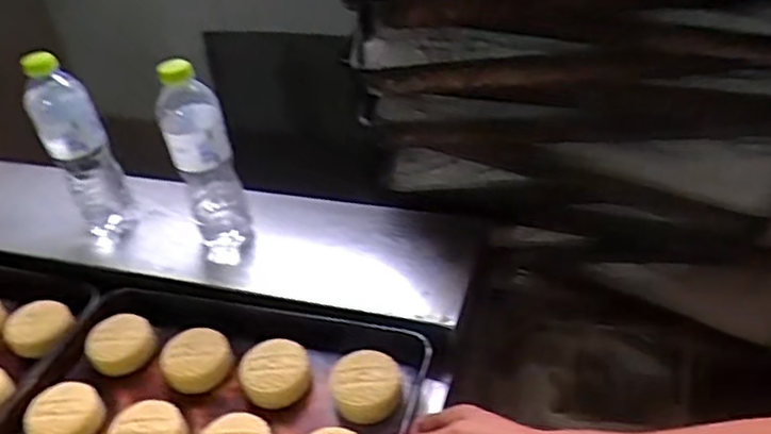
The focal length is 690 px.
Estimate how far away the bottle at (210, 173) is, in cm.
74.0
